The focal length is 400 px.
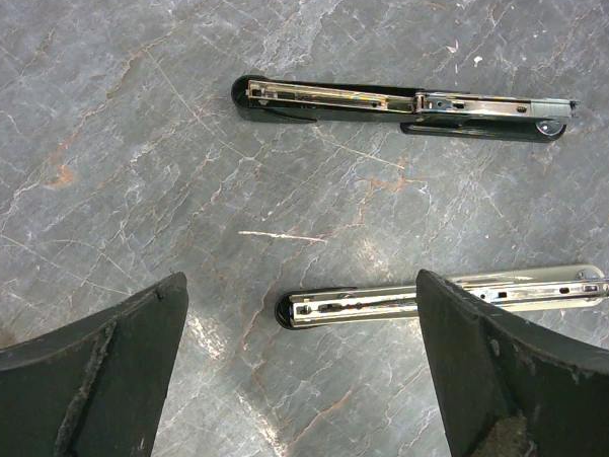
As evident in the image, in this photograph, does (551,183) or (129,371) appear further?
(551,183)

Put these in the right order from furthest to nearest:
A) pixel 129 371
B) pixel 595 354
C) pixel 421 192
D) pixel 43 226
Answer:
pixel 421 192, pixel 43 226, pixel 129 371, pixel 595 354

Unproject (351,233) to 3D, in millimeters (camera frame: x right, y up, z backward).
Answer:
(37, -4, -317)

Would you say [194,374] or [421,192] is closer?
[194,374]

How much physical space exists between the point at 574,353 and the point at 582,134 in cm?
36.7

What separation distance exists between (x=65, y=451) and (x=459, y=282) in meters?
0.30

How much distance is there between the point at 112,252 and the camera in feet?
0.95

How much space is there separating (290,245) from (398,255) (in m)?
0.09

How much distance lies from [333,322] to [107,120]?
0.736ft

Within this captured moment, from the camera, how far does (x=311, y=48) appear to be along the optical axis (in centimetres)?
32.4

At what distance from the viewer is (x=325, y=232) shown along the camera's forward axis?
0.31 meters

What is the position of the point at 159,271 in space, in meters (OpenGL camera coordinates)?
(-0.107, -0.031, -0.293)

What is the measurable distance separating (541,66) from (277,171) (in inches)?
10.31

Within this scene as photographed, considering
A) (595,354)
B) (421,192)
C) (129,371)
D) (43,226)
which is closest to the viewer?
(595,354)

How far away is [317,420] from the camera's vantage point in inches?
11.91

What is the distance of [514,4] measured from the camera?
0.36 metres

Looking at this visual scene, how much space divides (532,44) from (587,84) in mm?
65

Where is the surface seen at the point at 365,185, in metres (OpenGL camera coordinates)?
(0.049, 0.035, -0.322)

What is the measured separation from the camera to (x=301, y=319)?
0.911 feet

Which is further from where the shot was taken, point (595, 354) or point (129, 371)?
point (129, 371)

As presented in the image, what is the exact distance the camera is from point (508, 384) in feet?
0.27

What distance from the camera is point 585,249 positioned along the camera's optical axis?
35.0cm

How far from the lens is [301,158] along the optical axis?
316mm
